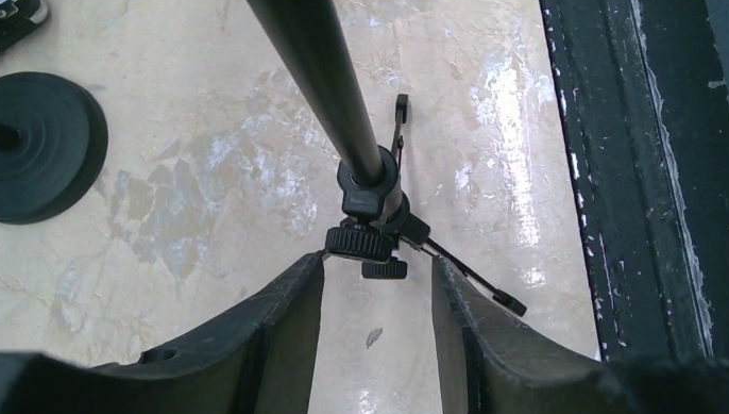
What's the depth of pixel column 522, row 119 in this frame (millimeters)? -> Roughly 308 mm
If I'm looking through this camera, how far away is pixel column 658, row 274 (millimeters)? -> Roughly 275 mm
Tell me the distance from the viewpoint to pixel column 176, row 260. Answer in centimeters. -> Roughly 31.9 cm
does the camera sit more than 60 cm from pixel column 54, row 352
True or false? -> False
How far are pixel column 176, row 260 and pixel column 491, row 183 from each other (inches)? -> Roughly 8.6 in
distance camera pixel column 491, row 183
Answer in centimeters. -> Roughly 30.2 cm
